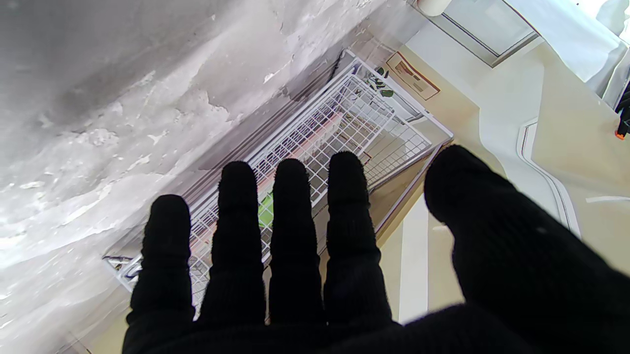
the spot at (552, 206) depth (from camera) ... 72.5 centimetres
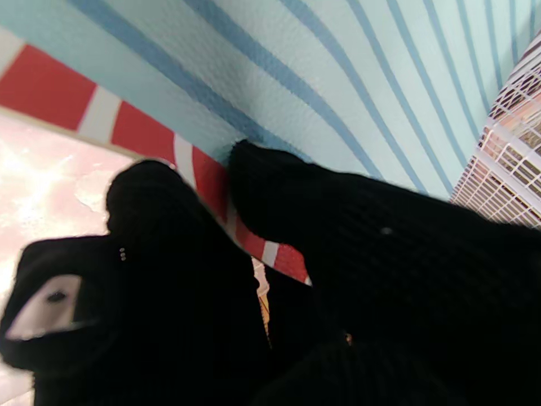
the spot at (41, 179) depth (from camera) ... 11.4 centimetres
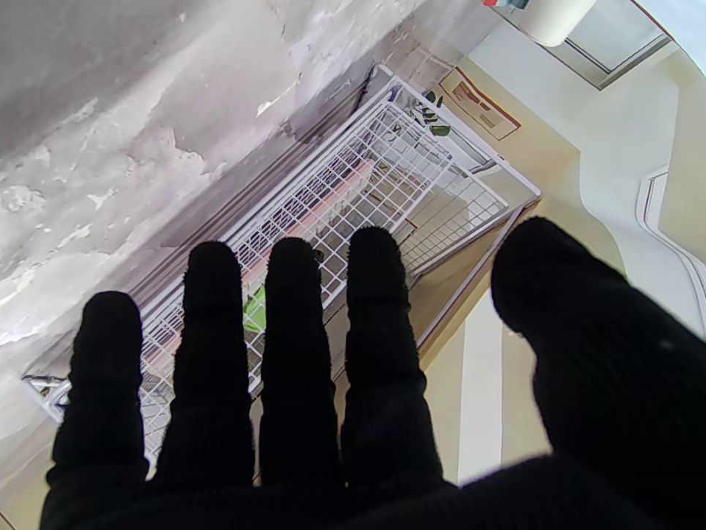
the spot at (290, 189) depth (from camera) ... 32.1 centimetres
